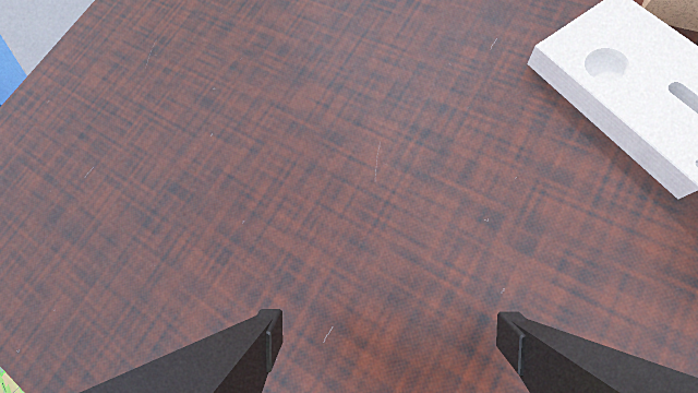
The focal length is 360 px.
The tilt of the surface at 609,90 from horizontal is 0°.
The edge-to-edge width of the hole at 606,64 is 19 mm.
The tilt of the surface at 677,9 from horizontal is 90°.
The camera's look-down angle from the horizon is 69°.
